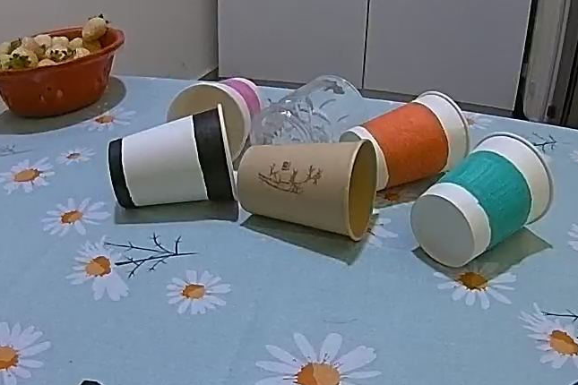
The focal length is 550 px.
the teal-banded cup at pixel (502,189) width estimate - 60 millimeters
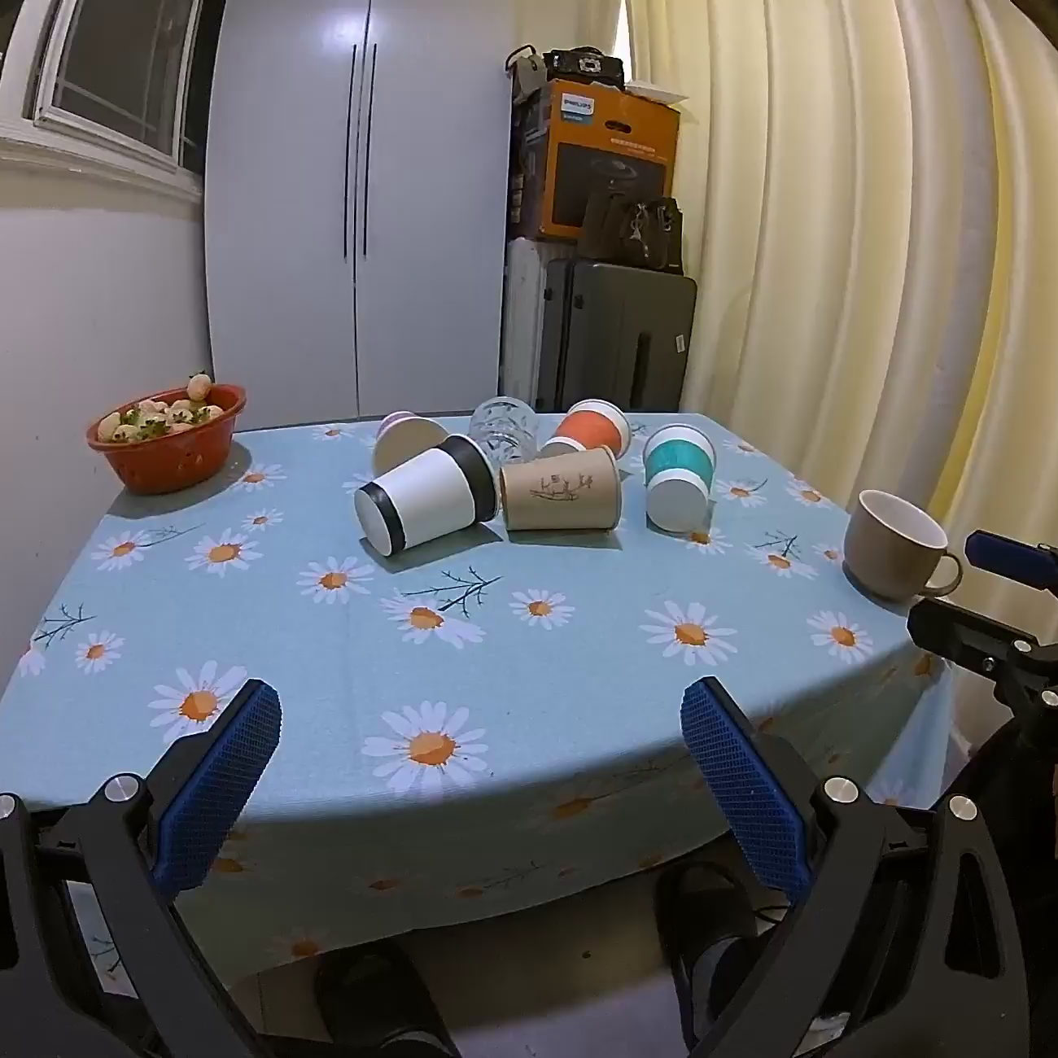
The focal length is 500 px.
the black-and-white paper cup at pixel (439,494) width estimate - 60 millimeters
